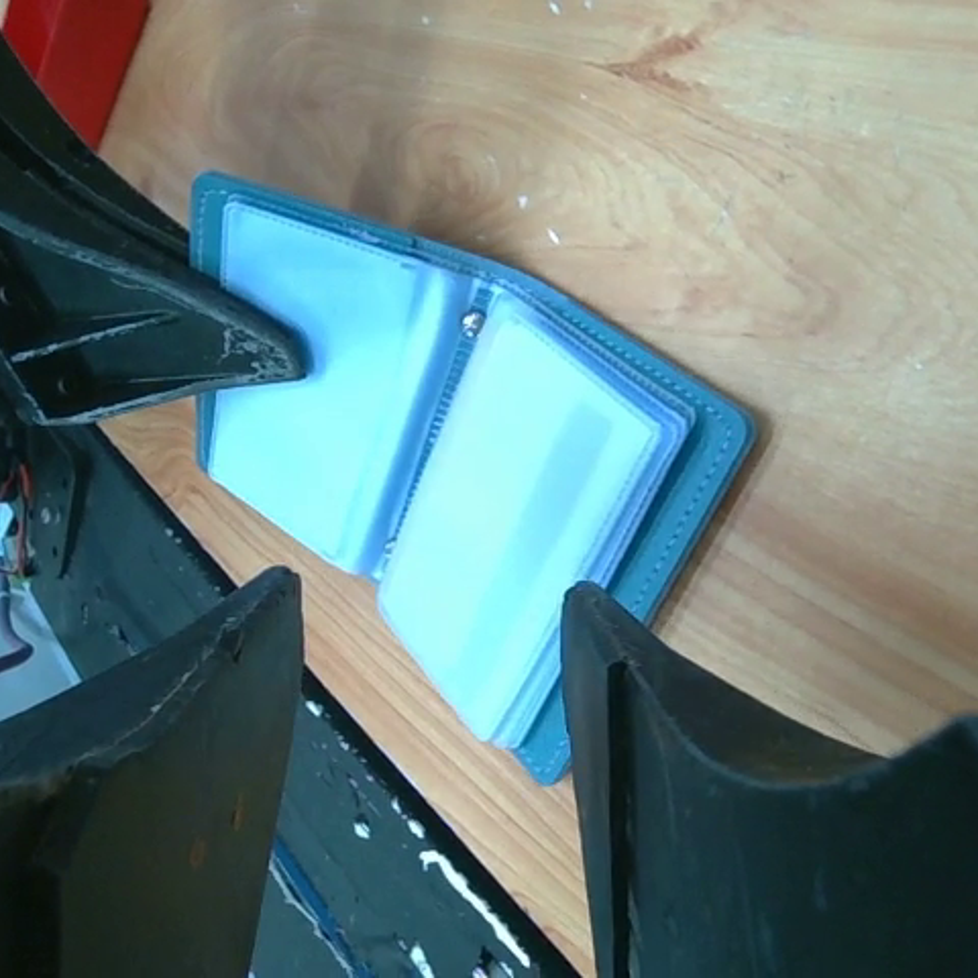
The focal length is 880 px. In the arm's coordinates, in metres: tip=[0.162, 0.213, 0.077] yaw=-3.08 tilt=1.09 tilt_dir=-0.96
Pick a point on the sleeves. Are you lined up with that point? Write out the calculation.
Sleeves: at (526, 512)
Going straight down, the gripper lands at: (625, 563)
Offset right in the picture ~ -0.025 m
Offset up in the picture ~ 0.011 m
Picture right, in the arm's axes = (cos(yaw), sin(yaw)) = (cos(-3.08), sin(-3.08)) = (-0.998, -0.062)
Picture up, in the arm's axes = (-sin(yaw), cos(yaw)) = (0.062, -0.998)
Move = offset right * picture right + offset up * picture up = -0.025 * (-0.998, -0.062) + 0.011 * (0.062, -0.998) = (0.026, -0.009) m
Target = tip + move = (0.162, 0.213) + (0.026, -0.009) = (0.188, 0.204) m
Length of the move = sqrt(0.026**2 + (-0.009)**2) = 0.028 m
Lined up (within 0.02 m)? 0.028 >= 0.02, so no
